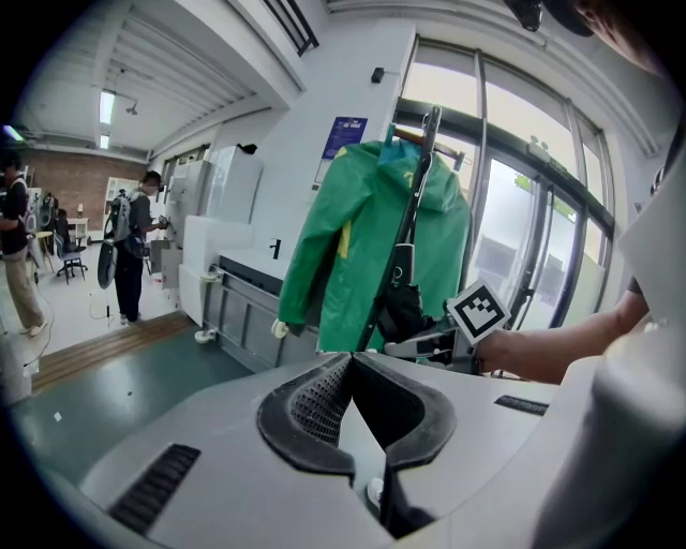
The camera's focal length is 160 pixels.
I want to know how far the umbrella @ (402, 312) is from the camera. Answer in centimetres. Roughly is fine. 28 centimetres.
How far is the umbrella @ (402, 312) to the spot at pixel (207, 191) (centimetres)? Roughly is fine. 196 centimetres.
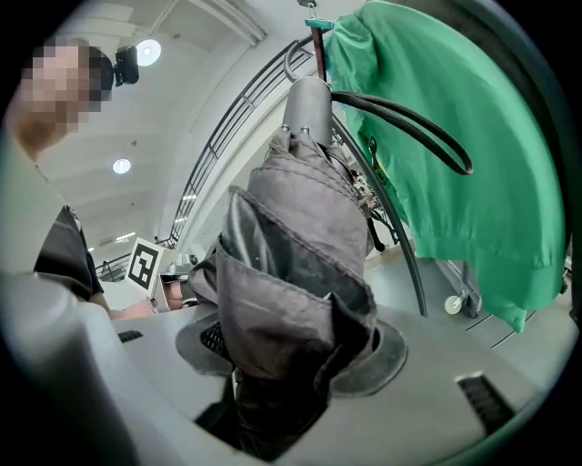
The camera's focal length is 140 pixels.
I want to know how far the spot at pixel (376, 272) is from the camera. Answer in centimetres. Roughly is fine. 174 centimetres.
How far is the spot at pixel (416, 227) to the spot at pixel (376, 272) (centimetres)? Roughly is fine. 174 centimetres.
